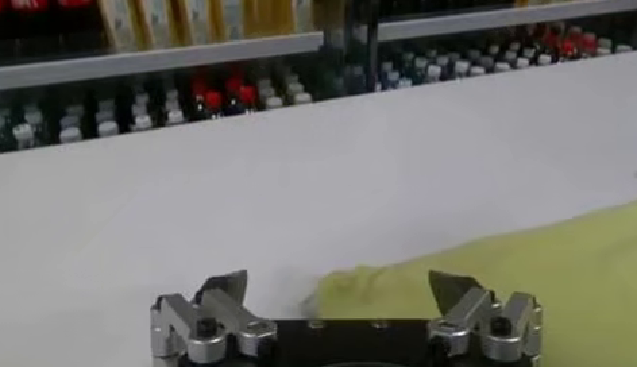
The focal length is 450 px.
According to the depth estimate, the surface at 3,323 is 0.239 m from the camera.
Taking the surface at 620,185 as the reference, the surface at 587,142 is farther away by 0.055 m.
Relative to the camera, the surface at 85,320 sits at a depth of 0.241 m.
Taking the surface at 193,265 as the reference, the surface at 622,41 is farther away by 1.085 m.
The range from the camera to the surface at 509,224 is 0.308 m.
